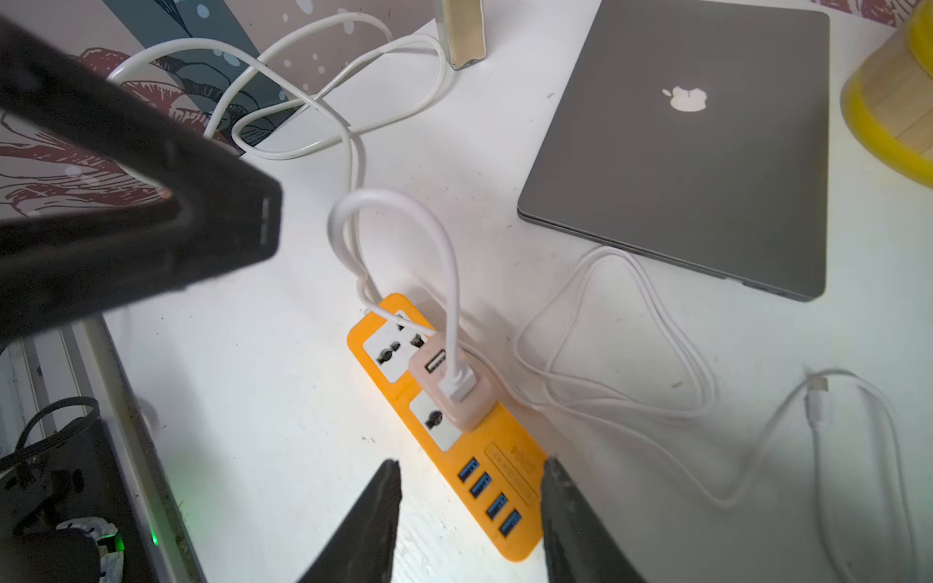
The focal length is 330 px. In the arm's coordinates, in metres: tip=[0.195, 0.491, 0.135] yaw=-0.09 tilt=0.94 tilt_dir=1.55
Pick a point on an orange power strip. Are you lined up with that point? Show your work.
Orange power strip: at (490, 460)
Spot straight below the gripper: (484, 472)
Gap right in the image ≈ 0.004 m
Gap up in the image ≈ 0.005 m
Image right, in the arm's axes = (cos(yaw), sin(yaw)) = (cos(-0.09), sin(-0.09)) = (0.996, -0.090)
Image up, in the arm's axes = (-sin(yaw), cos(yaw)) = (0.090, 0.996)
Move = gap right × image right + gap up × image up = 0.004 × (0.996, -0.090) + 0.005 × (0.090, 0.996) = (0.004, 0.005) m
Target = tip + move = (0.195, 0.491) + (0.004, 0.005) = (0.199, 0.496) m
Distance to move = √(0.004² + 0.005²) = 0.006 m
Lined up (within 0.02 m)? 0.006 < 0.02, so yes
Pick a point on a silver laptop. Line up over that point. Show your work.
Silver laptop: at (678, 171)
Spot straight below the gripper: (484, 472)
Gap right in the image ≈ 0.160 m
Gap up in the image ≈ 0.202 m
Image right, in the arm's axes = (cos(yaw), sin(yaw)) = (cos(-0.09), sin(-0.09)) = (0.996, -0.090)
Image up, in the arm's axes = (-sin(yaw), cos(yaw)) = (0.090, 0.996)
Move = gap right × image right + gap up × image up = 0.160 × (0.996, -0.090) + 0.202 × (0.090, 0.996) = (0.178, 0.187) m
Target = tip + move = (0.195, 0.491) + (0.178, 0.187) = (0.373, 0.678) m
Distance to move = √(0.178² + 0.187²) = 0.258 m
Lined up before the move (within 0.02 m)? 0.258 ≥ 0.02, so no
